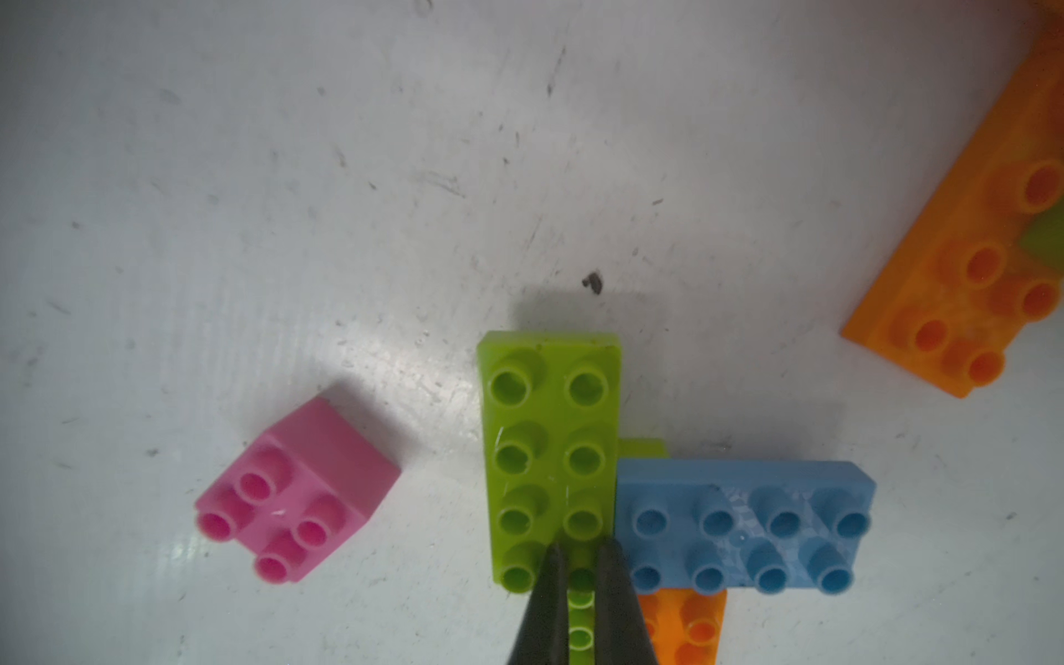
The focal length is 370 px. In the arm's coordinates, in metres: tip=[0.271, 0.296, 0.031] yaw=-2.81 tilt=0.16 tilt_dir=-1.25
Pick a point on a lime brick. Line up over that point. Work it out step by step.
Lime brick: pixel (549, 454)
Going straight down, the gripper lands at: (561, 555)
Gap right in the picture ~ -0.003 m
Gap up in the picture ~ 0.029 m
Picture right, in the arm's axes = (cos(yaw), sin(yaw)) = (cos(-2.81), sin(-2.81)) = (-0.946, -0.326)
Picture up, in the arm's axes = (-sin(yaw), cos(yaw)) = (0.326, -0.946)
Move = gap right * picture right + gap up * picture up = -0.003 * (-0.946, -0.326) + 0.029 * (0.326, -0.946) = (0.012, -0.026) m
Goal = tip + move = (0.271, 0.296) + (0.012, -0.026) = (0.283, 0.270) m
Distance to move = sqrt(0.012**2 + (-0.026)**2) = 0.029 m
Lined up already (within 0.02 m)? 0.029 >= 0.02, so no
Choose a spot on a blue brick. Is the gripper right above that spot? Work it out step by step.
Blue brick: pixel (743, 524)
Going straight down, the gripper lands at: (561, 555)
Gap right in the picture ~ 0.044 m
Gap up in the picture ~ 0.011 m
Picture right, in the arm's axes = (cos(yaw), sin(yaw)) = (cos(-2.81), sin(-2.81)) = (-0.946, -0.326)
Picture up, in the arm's axes = (-sin(yaw), cos(yaw)) = (0.326, -0.946)
Move = gap right * picture right + gap up * picture up = 0.044 * (-0.946, -0.326) + 0.011 * (0.326, -0.946) = (-0.038, -0.025) m
Goal = tip + move = (0.271, 0.296) + (-0.038, -0.025) = (0.233, 0.271) m
Distance to move = sqrt((-0.038)**2 + (-0.025)**2) = 0.045 m
Lined up (within 0.02 m)? 0.045 >= 0.02, so no
